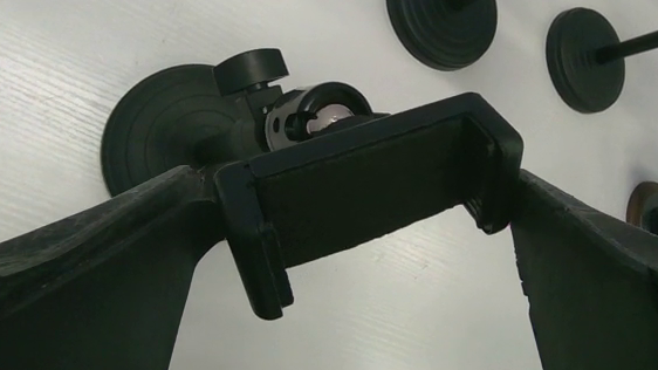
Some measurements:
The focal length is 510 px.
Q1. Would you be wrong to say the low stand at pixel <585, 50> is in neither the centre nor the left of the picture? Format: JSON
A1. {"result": "no"}

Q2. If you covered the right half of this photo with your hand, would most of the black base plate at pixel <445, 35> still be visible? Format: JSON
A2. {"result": "no"}

